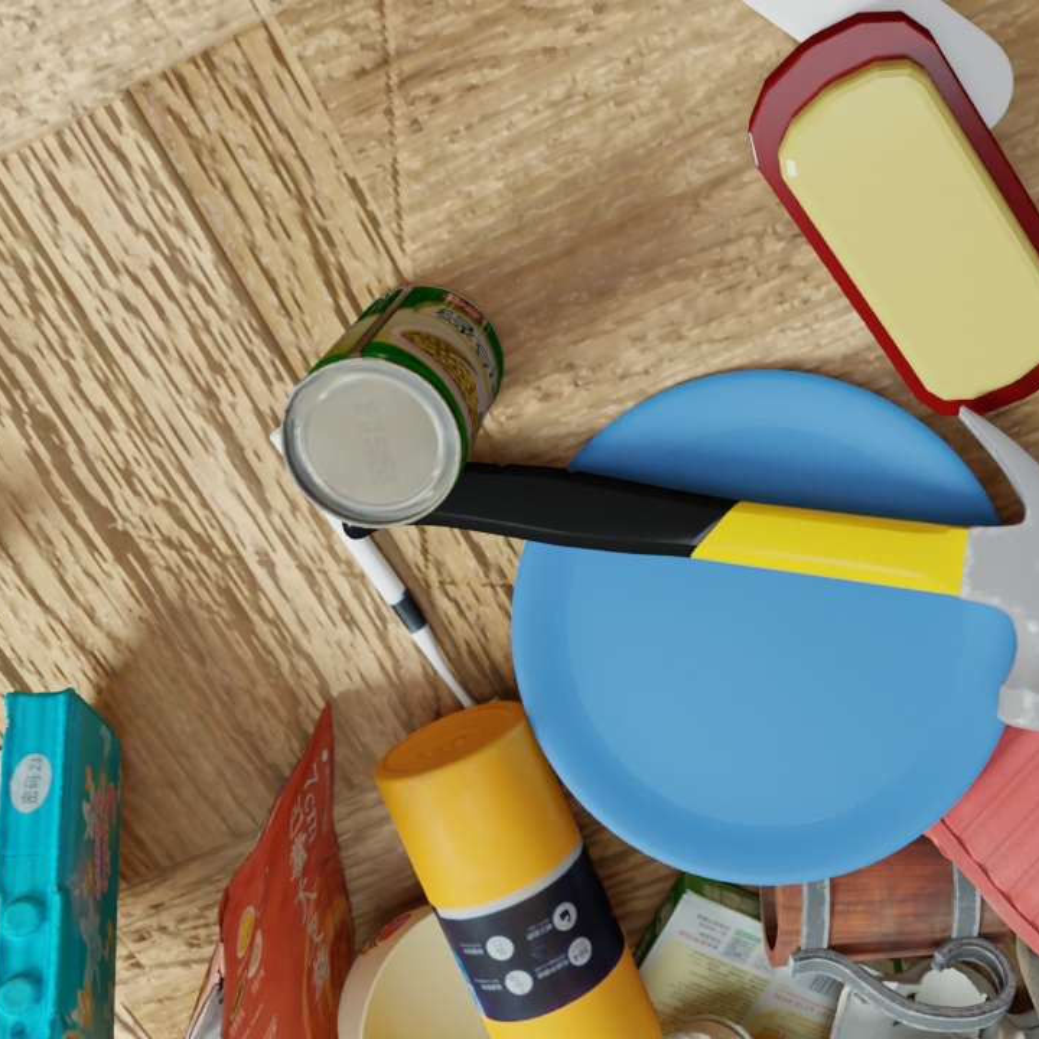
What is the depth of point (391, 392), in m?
0.496
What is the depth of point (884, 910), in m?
0.594
